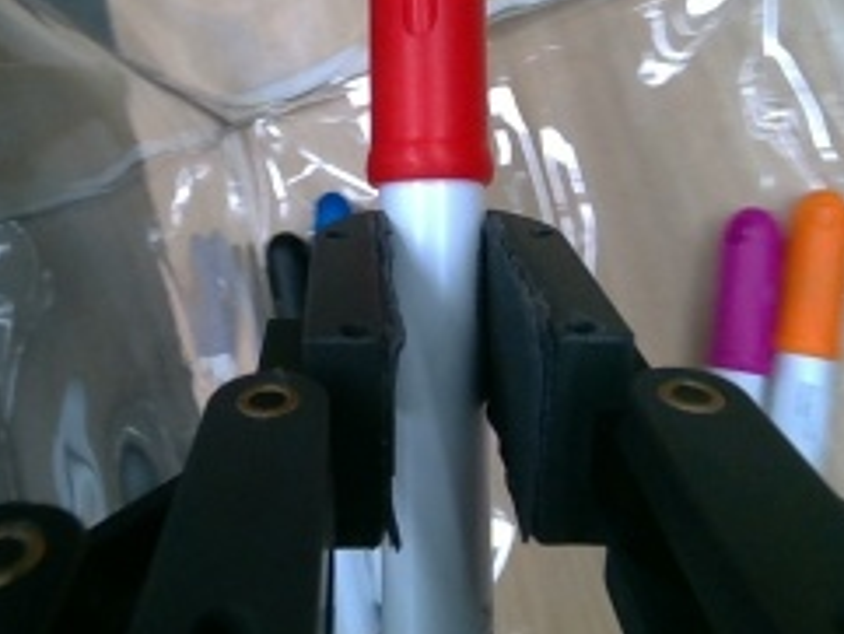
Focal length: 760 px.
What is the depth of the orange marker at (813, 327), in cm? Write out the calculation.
True size ≈ 1.7 cm
Edge pixels: (777, 323), (843, 331)
Apparent size = √((843 − 777)² + (331 − 323)²) = 66 px
Distance = focal length × true size / apparent size = 760 × 1.7 / 66 = 19.6 cm
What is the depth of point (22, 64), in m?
0.297
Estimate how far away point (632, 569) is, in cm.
6.9
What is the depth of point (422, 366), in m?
0.095
